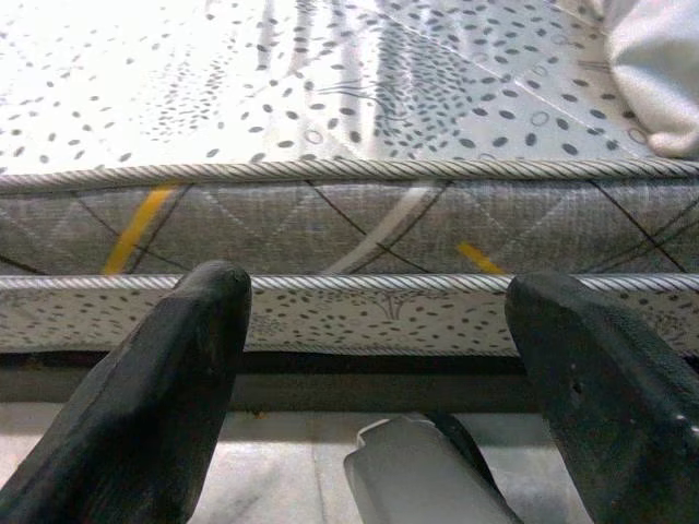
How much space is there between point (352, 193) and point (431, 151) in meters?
0.045

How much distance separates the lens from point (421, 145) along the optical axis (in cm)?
22.3

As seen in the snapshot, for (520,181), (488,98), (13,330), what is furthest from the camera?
(13,330)

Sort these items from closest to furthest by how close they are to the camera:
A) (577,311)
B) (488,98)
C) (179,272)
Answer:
(577,311), (488,98), (179,272)

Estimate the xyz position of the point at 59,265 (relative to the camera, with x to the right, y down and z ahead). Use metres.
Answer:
(-0.182, 0.001, 0.274)

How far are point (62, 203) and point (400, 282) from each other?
19.6 centimetres

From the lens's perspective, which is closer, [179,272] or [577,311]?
[577,311]

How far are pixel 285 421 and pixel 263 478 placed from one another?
70mm

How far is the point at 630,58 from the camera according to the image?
0.690 ft

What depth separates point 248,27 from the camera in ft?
0.944

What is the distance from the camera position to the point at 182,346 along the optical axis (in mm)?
65

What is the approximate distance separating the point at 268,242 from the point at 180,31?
0.546 ft

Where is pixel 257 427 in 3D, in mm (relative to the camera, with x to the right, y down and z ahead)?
(-122, 211, 571)

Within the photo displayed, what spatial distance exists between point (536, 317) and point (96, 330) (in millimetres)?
351

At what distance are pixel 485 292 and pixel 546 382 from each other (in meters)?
0.179

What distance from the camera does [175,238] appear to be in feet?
0.832

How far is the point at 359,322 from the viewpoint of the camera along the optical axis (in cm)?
31.4

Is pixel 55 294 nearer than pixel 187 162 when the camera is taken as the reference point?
No

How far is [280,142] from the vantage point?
23.2 cm

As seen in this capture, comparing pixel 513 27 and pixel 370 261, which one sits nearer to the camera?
pixel 370 261

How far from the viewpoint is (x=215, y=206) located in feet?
0.785

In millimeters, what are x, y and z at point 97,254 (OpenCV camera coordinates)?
(-154, -6, 266)

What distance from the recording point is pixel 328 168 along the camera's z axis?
0.222 metres
